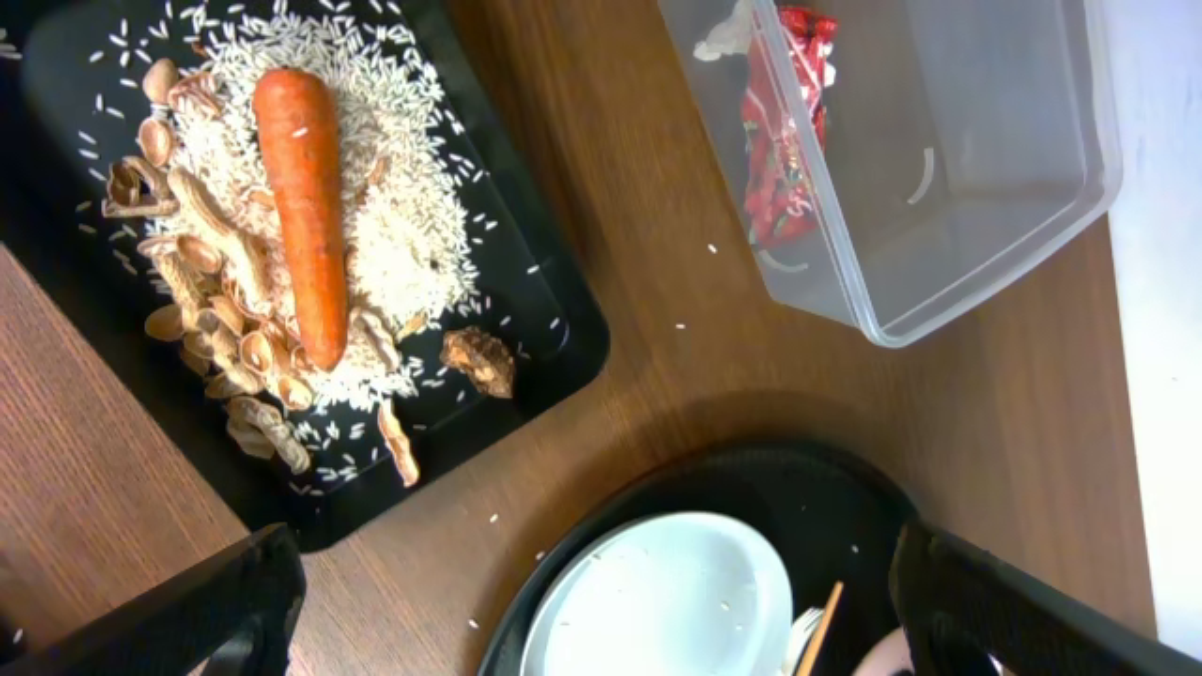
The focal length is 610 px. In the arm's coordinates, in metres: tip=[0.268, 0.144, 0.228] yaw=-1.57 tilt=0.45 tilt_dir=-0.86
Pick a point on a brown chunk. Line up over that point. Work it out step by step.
Brown chunk: at (477, 357)
Going straight down, the gripper lands at: (443, 332)
Gap right in the picture: about 0.015 m
Gap up in the picture: about -0.011 m
Picture right, in the arm's axes = (cos(yaw), sin(yaw)) = (cos(-1.57), sin(-1.57)) = (0.001, -1.000)
Picture up, in the arm's axes = (-sin(yaw), cos(yaw)) = (1.000, 0.001)
Move = gap right * picture right + gap up * picture up = 0.015 * (0.001, -1.000) + (-0.011) * (1.000, 0.001) = (-0.011, -0.015) m
New position = tip + move = (0.268, 0.144) + (-0.011, -0.015) = (0.257, 0.129) m
Distance to move = sqrt((-0.011)^2 + (-0.015)^2) = 0.019 m
Already lined up (within 0.02 m)? 0.019 < 0.02, so yes
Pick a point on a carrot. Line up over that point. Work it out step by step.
Carrot: at (307, 198)
Going straight down, the gripper lands at: (443, 332)
Gap right in the picture: about -0.058 m
Gap up in the picture: about 0.065 m
Picture right, in the arm's axes = (cos(yaw), sin(yaw)) = (cos(-1.57), sin(-1.57)) = (0.001, -1.000)
Picture up, in the arm's axes = (-sin(yaw), cos(yaw)) = (1.000, 0.001)
Move = gap right * picture right + gap up * picture up = -0.058 * (0.001, -1.000) + 0.065 * (1.000, 0.001) = (0.065, 0.058) m
New position = tip + move = (0.268, 0.144) + (0.065, 0.058) = (0.333, 0.202) m
Distance to move = sqrt(0.065^2 + 0.058^2) = 0.087 m
Already lined up (within 0.02 m)? 0.087 >= 0.02, so no
